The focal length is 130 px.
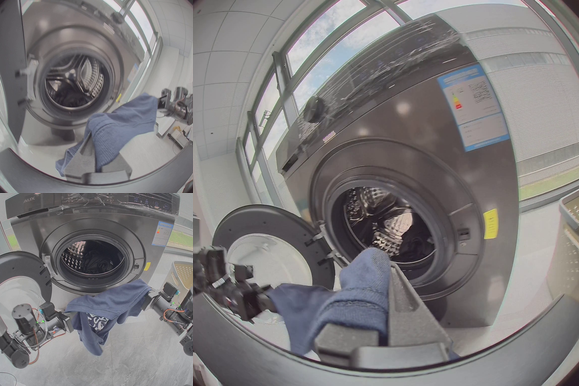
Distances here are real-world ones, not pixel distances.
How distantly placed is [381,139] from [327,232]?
0.328 m

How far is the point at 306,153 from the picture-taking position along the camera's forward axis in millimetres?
281

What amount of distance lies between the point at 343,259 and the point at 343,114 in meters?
0.426

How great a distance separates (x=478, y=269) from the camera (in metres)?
0.206

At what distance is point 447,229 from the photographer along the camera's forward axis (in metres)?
0.215

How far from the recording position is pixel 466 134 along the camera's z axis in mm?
150

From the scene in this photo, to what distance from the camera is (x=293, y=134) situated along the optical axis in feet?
0.923

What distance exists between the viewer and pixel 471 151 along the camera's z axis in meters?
0.155

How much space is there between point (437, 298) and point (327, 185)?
41.5cm

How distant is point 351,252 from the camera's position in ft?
1.284

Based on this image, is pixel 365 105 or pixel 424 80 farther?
pixel 365 105

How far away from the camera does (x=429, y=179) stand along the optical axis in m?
0.200

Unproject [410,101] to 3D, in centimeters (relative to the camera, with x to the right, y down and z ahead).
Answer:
(3.6, -13.0, 16.2)

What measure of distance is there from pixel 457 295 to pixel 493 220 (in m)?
0.224

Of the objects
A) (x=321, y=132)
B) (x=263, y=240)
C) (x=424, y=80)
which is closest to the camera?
(x=424, y=80)

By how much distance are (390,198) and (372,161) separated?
1.161 ft

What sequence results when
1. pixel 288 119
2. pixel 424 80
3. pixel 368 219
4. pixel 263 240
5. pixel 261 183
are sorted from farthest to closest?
pixel 261 183
pixel 288 119
pixel 368 219
pixel 263 240
pixel 424 80

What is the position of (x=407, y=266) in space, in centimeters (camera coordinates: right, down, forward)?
(6.8, 22.3, 36.5)

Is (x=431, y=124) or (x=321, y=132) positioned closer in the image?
(x=431, y=124)

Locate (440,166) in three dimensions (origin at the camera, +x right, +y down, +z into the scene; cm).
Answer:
(8.0, -3.9, 18.3)

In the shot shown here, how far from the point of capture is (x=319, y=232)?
15.16 inches

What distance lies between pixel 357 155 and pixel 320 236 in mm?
290

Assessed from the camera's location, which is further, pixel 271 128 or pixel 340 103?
pixel 271 128
